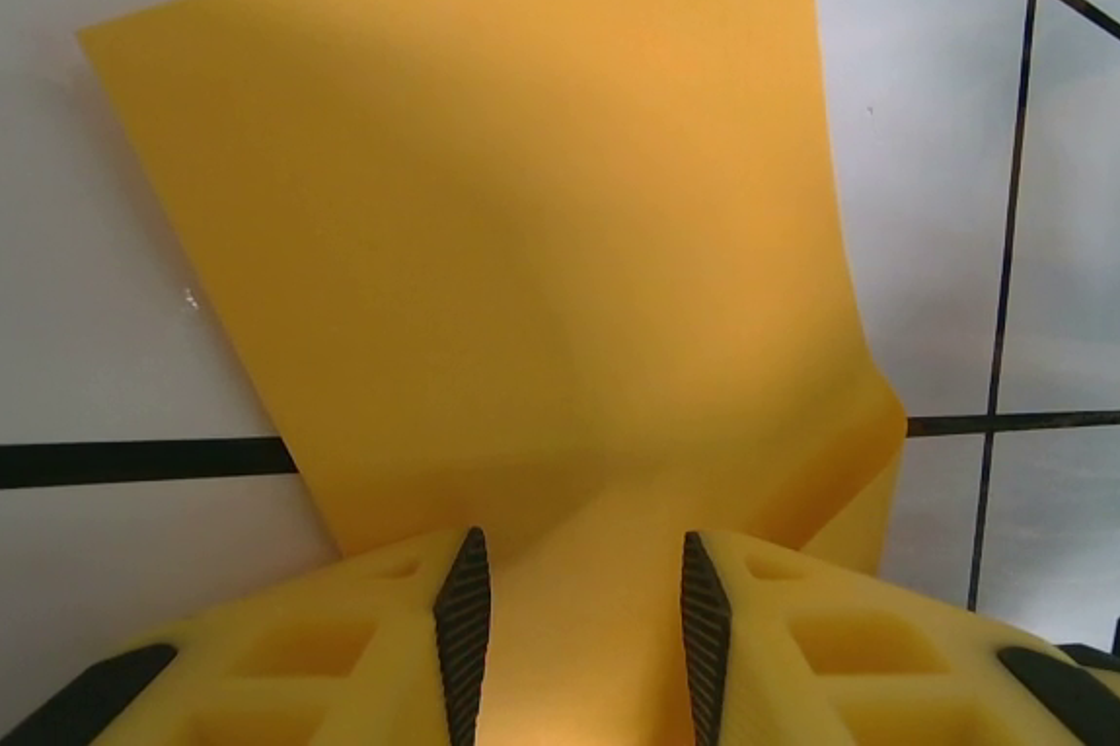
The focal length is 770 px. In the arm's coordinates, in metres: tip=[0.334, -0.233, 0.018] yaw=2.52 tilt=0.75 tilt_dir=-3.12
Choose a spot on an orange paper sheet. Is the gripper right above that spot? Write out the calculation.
Orange paper sheet: at (487, 166)
Where the gripper would land: (539, 539)
Gap right in the picture ≈ -0.009 m
Gap up in the picture ≈ 0.049 m
Picture right, in the arm's axes = (cos(yaw), sin(yaw)) = (cos(2.52), sin(2.52)) = (-0.813, 0.582)
Picture up, in the arm's axes = (-sin(yaw), cos(yaw)) = (-0.582, -0.813)
Move = gap right · picture right + gap up · picture up = -0.009 · (-0.813, 0.582) + 0.049 · (-0.582, -0.813) = (-0.021, -0.045) m
New position = tip + move = (0.334, -0.233) + (-0.021, -0.045) = (0.313, -0.278) m
Length of the move = √((-0.021)² + (-0.045)²) = 0.050 m
Lined up (within 0.02 m)? 0.050 ≥ 0.02, so no
